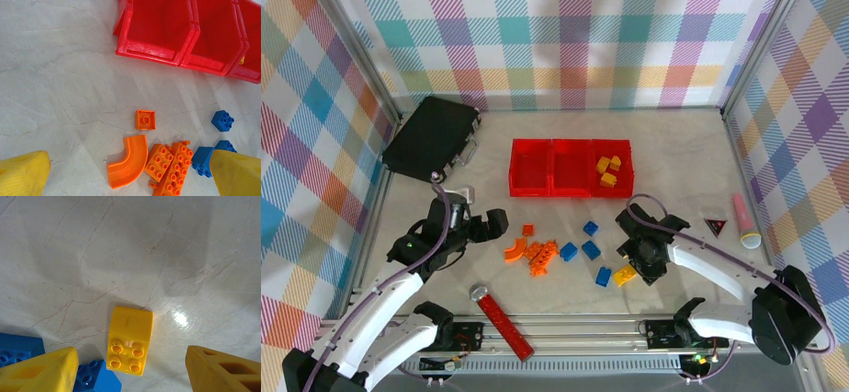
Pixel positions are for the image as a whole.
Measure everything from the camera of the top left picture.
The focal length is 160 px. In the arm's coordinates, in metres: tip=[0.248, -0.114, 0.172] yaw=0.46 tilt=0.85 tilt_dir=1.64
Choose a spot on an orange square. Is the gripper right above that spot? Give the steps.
Orange square: pixel (145, 119)
Spot straight below the gripper: (86, 154)
Offset right in the image: about 0.092 m
Offset up in the image: about 0.053 m
Image right, in the arm's axes = (cos(yaw), sin(yaw)) = (cos(0.46), sin(0.46)) = (0.896, 0.444)
Image up, in the arm's axes = (-sin(yaw), cos(yaw)) = (-0.444, 0.896)
Move = offset right * image right + offset up * image up = 0.092 * (0.896, 0.444) + 0.053 * (-0.444, 0.896) = (0.059, 0.088) m
New position = tip + move = (0.248, -0.114) + (0.059, 0.088) = (0.307, -0.026) m
Length of the move = sqrt(0.059^2 + 0.088^2) = 0.106 m
Lined up (within 0.02 m)? 0.106 >= 0.02, so no
